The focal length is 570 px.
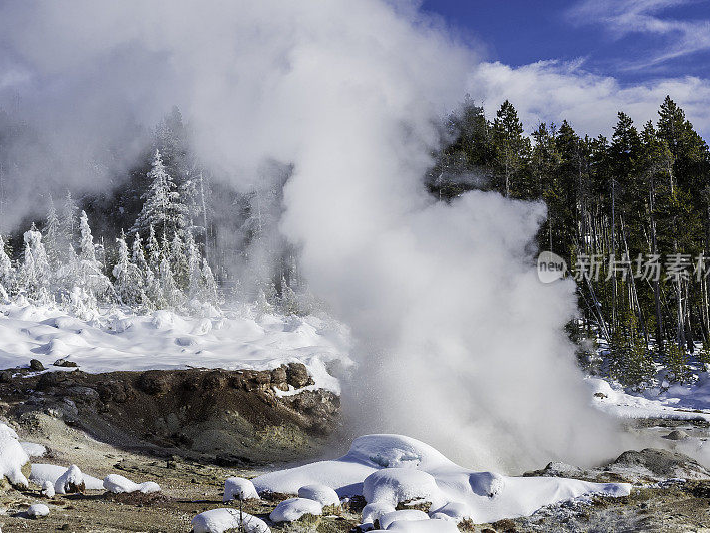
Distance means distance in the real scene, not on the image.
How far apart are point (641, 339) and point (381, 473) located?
807 inches

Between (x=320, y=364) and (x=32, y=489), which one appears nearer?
(x=32, y=489)

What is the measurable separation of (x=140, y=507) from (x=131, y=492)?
559 millimetres

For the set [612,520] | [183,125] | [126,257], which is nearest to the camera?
[612,520]

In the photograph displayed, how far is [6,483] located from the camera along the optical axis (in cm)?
717

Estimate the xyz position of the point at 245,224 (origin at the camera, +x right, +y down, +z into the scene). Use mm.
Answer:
(-9248, -3521, 48308)

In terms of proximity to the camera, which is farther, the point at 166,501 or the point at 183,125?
the point at 183,125

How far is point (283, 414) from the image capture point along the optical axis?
14441mm

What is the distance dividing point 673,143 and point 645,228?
6.32 meters

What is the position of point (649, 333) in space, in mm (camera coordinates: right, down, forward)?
(19576, 4428, 37756)

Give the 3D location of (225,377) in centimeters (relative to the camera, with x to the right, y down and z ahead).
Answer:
(-324, 278, 1432)

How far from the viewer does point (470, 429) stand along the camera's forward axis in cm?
1228

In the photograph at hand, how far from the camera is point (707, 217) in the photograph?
31.9 m

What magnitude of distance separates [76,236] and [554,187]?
4080 cm

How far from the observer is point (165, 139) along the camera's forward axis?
5796 centimetres

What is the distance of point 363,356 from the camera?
45.8 feet

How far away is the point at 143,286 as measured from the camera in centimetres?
3815

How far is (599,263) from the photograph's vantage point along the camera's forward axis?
3187 centimetres

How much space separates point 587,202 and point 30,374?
3131 cm

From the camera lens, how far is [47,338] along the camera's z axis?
16069mm

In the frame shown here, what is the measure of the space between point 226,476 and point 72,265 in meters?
29.9

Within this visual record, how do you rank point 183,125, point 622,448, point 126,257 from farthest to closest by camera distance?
point 183,125 → point 126,257 → point 622,448

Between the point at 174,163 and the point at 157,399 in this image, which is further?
the point at 174,163
